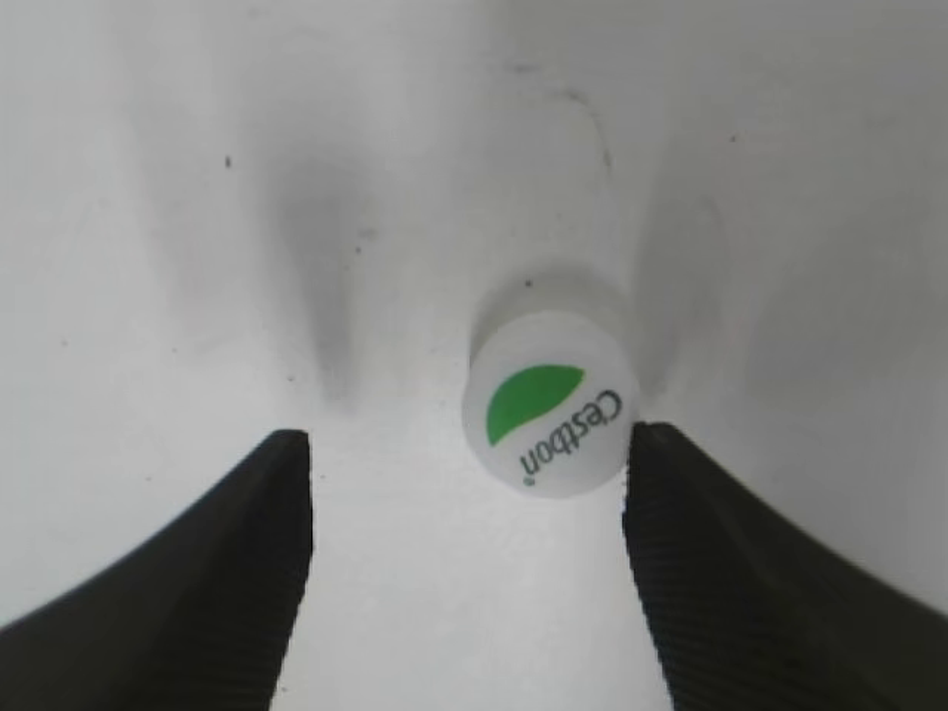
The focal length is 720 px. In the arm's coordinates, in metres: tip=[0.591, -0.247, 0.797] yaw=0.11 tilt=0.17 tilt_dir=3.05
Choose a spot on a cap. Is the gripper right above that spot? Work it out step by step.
Cap: pixel (551, 402)
Going straight down, the gripper lands at: (473, 468)
Gap right in the image ≈ 0.014 m
Gap up in the image ≈ 0.014 m
Image right, in the arm's axes = (cos(yaw), sin(yaw)) = (cos(0.11), sin(0.11)) = (0.994, 0.110)
Image up, in the arm's axes = (-sin(yaw), cos(yaw)) = (-0.110, 0.994)
Move = gap right · image right + gap up · image up = 0.014 · (0.994, 0.110) + 0.014 · (-0.110, 0.994) = (0.012, 0.015) m
New position = tip + move = (0.591, -0.247) + (0.012, 0.015) = (0.603, -0.232) m
Distance to move = √(0.012² + 0.015²) = 0.019 m
Lined up (within 0.02 m)? 0.019 < 0.02, so yes
